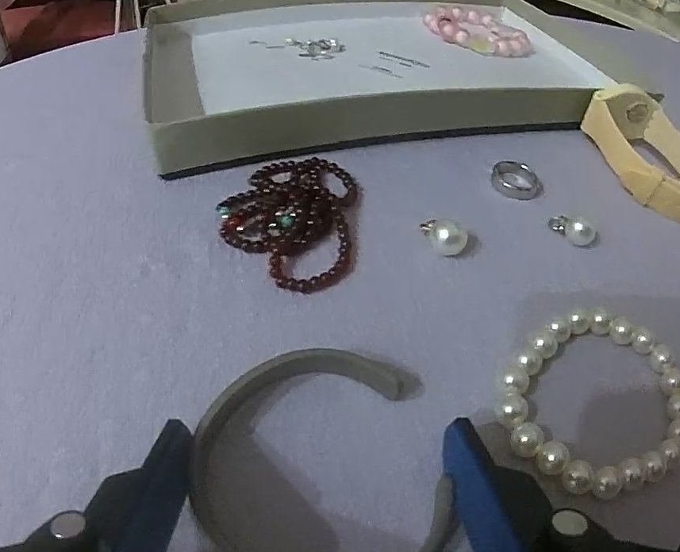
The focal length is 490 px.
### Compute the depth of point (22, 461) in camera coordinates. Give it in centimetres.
11.0 cm

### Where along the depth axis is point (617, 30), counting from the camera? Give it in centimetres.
43.4 cm

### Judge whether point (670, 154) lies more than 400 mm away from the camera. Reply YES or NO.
NO

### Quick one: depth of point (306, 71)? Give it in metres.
0.266 m

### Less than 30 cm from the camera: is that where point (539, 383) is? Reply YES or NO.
YES

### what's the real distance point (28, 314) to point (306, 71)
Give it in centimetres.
20.0 cm

